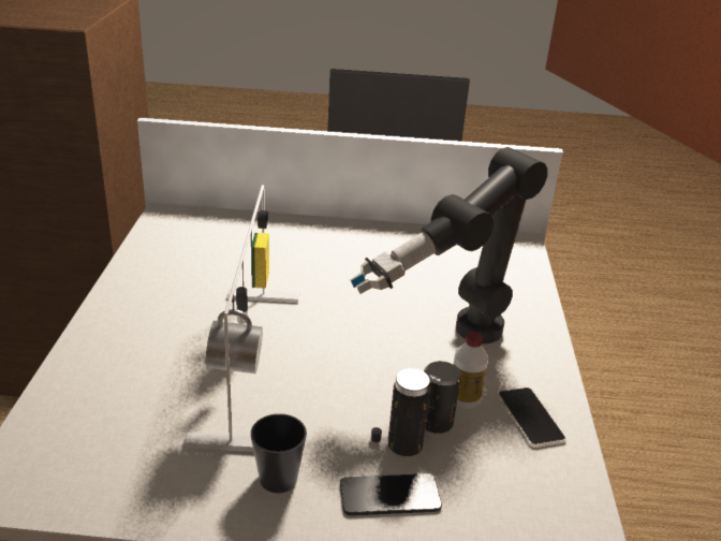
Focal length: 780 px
depth of pixel 433,214
1.43 meters
How far away does the cup at 278,438 sit from the point where this was shot?
1.30 meters
What's the range from the camera to the jar at 409,412?
1.30 meters
distance from the phone at 531,418 to the mug at 238,345?
0.57 meters
What's the distance to the mug at 238,345 from the camera position?
1.30 meters
Give me the depth of the phone at 531,418.
1.46 meters
Please report the distance between the lens and pixel 475,191.
1.45 meters
What is the direct line distance between the jar at 409,412 and pixel 475,191?
0.43 meters
